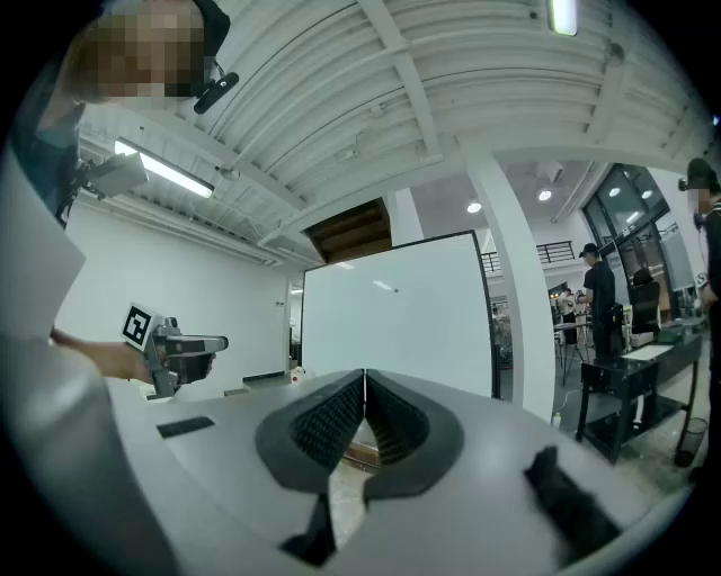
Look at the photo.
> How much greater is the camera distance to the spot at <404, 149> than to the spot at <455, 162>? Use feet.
0.6 ft
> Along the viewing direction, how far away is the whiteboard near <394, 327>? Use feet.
2.8 ft
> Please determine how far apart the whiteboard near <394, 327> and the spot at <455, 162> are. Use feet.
5.0 ft
